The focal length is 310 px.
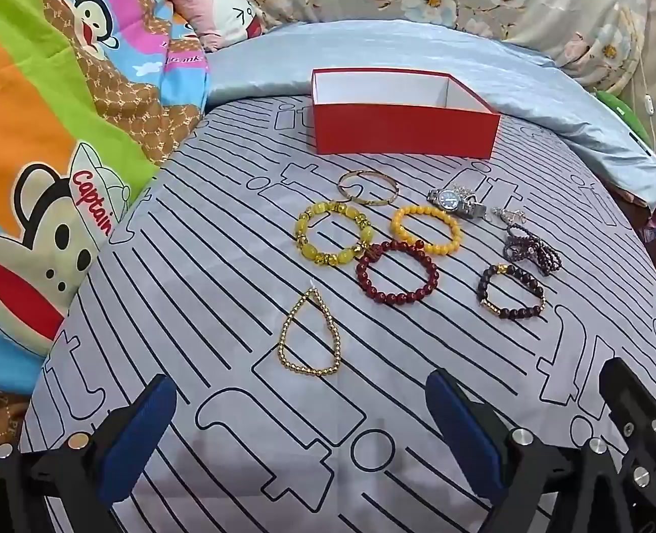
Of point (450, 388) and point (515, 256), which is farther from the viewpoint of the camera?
point (515, 256)

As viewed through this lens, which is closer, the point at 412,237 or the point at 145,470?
the point at 145,470

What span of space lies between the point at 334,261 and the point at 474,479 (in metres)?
0.19

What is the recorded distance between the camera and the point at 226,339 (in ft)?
0.67

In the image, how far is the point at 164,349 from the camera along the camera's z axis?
198 mm

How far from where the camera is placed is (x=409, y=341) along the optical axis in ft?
0.66

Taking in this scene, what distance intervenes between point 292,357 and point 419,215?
176 mm

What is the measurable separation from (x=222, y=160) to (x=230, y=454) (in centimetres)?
32.8

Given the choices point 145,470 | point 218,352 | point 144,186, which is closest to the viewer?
point 145,470

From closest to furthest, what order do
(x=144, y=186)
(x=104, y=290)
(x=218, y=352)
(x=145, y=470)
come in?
(x=145, y=470)
(x=218, y=352)
(x=104, y=290)
(x=144, y=186)

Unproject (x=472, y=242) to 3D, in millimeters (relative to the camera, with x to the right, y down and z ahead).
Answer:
(130, -23, 259)

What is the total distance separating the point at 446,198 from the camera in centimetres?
29.2

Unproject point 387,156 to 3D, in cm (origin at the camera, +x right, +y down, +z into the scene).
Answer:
(7.1, -13.0, 34.7)

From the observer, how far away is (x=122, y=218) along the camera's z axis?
0.32 metres

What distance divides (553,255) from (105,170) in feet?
1.59

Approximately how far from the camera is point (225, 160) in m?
0.36

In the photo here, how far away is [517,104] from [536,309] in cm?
45.9

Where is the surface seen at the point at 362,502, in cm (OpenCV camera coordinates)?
(2.3, 12.8, 13.4)

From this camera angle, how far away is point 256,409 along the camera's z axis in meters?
0.17

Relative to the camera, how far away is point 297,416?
170 mm

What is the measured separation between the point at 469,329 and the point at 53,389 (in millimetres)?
331

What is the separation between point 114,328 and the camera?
0.21 meters

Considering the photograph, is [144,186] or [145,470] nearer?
[145,470]
